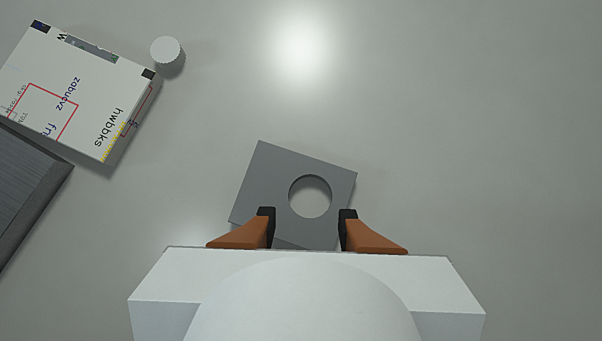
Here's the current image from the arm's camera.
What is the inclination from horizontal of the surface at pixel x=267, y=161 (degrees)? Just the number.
0
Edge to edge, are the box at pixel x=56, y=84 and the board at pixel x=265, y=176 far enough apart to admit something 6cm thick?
Yes
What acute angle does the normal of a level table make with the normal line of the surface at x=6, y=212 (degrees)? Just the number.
0
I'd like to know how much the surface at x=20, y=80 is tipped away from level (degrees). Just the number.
0
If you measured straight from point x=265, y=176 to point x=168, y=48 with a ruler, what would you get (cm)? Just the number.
11
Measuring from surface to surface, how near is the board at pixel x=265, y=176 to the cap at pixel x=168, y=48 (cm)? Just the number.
8
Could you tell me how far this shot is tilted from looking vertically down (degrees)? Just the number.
11
